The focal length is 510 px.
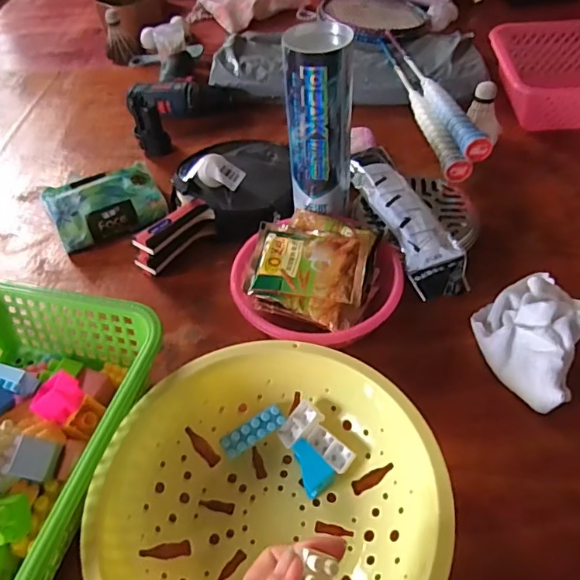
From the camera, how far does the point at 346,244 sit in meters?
0.520

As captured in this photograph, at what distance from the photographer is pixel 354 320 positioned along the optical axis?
494 millimetres

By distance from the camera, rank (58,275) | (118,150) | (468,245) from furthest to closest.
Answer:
(118,150), (58,275), (468,245)

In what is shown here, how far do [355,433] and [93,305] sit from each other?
264 mm

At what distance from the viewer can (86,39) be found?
1.082 m

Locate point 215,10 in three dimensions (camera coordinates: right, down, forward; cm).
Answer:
(-15.2, -57.5, 105.8)

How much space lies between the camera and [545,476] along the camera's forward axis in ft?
1.383

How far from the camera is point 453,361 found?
49.2cm

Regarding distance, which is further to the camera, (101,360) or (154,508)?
(101,360)

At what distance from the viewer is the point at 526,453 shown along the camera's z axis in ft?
1.420

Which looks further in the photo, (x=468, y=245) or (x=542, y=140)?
(x=542, y=140)

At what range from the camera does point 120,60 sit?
3.245ft

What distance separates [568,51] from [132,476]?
0.874 m

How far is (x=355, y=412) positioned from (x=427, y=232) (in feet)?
0.682

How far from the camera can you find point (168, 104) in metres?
0.809

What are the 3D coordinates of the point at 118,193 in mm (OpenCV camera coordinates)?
(-209, -118, 627)

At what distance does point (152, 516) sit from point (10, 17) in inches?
48.94

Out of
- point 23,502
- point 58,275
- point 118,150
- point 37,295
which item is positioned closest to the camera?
point 23,502

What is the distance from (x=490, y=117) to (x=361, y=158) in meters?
0.220

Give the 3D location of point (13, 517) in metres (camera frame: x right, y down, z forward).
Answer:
(-0.202, 0.166, 0.375)

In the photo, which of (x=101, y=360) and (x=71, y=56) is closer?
(x=101, y=360)

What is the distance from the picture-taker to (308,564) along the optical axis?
274 mm

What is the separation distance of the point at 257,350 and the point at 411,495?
0.559ft
